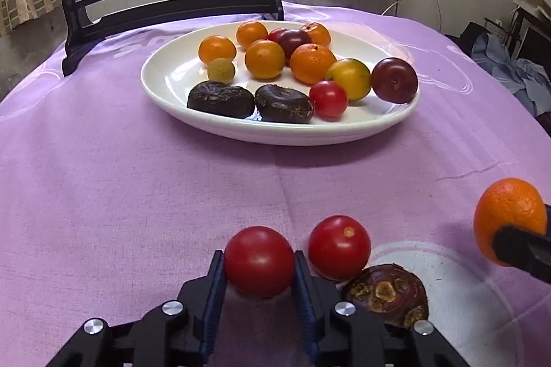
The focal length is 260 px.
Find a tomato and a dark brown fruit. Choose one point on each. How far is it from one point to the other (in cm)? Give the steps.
Tomato: at (338, 242), depth ~ 10.7 cm
Dark brown fruit: at (388, 290), depth ~ 9.8 cm
Gap in the image plane ~ 3.0 cm
Depth gap = 10.7 - 9.8 = 0.9 cm
Straight-line distance = sqrt(gap in the image plane**2 + depth gap**2) = sqrt(3.0**2 + 0.9**2) = 3.1 cm
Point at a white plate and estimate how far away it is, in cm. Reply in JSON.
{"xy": [174, 68], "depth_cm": 23.6}
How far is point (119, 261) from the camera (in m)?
0.12
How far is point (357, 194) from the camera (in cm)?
15.5
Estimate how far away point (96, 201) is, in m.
0.15
